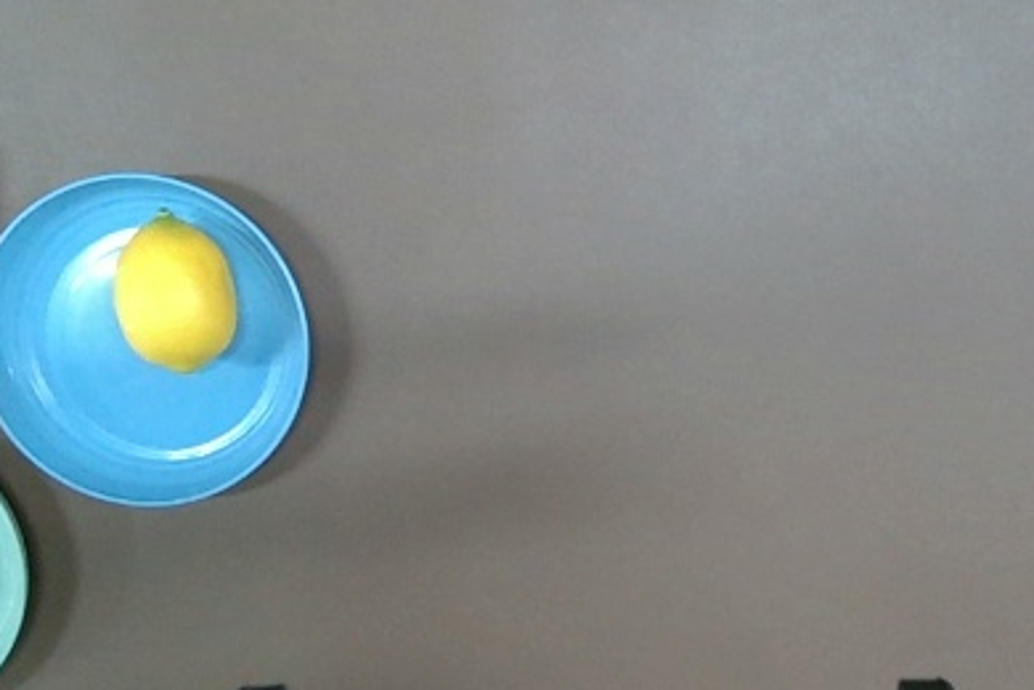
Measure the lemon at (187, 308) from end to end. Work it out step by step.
True span ≈ 7.7 cm
Endpoints: (125, 246), (227, 348)
Apparent span = √((227 − 125)² + (348 − 246)²) = 144 px
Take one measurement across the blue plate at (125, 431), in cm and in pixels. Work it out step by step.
True span ≈ 19.6 cm
Endpoints: (140, 173), (140, 505)
Apparent span = 505 − 173 = 332 px
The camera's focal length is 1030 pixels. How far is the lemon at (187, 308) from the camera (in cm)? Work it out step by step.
Distance = focal length × true span ÷ apparent span = 1030 × 7.7 ÷ 144 = 55.1 cm
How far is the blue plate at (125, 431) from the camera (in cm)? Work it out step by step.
Distance = focal length × true span ÷ apparent span = 1030 × 19.6 ÷ 332 = 60.8 cm
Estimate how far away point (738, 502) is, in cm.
63.7
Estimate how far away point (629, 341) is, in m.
0.626
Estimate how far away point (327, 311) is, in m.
0.626
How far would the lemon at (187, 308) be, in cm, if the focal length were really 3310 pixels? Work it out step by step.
Distance = focal length × true span ÷ apparent span = 3310 × 7.7 ÷ 144 = 177.0 cm
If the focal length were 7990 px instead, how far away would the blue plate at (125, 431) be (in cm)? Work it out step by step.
Distance = focal length × true span ÷ apparent span = 7990 × 19.6 ÷ 332 = 471.7 cm
